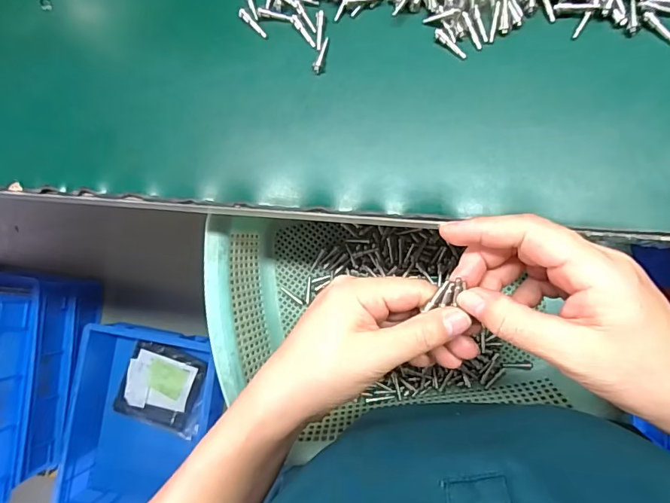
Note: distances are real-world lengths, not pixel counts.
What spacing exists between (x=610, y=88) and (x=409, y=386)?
26.4 cm

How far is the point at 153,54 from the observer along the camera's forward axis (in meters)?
0.310

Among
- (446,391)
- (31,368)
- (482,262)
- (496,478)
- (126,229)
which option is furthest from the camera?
(126,229)

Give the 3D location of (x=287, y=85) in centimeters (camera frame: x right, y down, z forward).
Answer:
(-3.1, -10.8, 29.5)

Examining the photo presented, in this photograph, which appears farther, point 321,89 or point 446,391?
point 446,391

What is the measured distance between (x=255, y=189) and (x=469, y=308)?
14.8 centimetres

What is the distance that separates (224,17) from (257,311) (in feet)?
0.749

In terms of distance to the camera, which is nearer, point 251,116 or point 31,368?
point 251,116

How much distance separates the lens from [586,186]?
264 millimetres

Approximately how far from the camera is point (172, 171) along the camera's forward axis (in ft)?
0.981

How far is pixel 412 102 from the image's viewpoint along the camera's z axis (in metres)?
0.285

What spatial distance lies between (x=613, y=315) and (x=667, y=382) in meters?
0.035

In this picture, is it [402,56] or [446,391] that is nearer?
[402,56]

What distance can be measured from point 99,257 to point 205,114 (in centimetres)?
92.8

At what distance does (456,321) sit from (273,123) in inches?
6.59

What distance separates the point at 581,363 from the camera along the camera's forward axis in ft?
0.678

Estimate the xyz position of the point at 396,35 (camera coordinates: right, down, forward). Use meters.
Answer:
(0.039, -0.138, 0.290)

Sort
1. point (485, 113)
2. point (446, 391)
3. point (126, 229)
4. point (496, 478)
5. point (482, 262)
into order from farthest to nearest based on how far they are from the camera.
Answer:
point (126, 229), point (446, 391), point (485, 113), point (482, 262), point (496, 478)

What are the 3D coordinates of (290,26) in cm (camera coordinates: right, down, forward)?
(-2.9, -14.6, 29.6)

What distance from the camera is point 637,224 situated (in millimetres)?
256

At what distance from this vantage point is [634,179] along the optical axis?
26.0cm

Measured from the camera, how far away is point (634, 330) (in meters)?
0.196

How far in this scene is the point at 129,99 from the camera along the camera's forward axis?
0.310 m
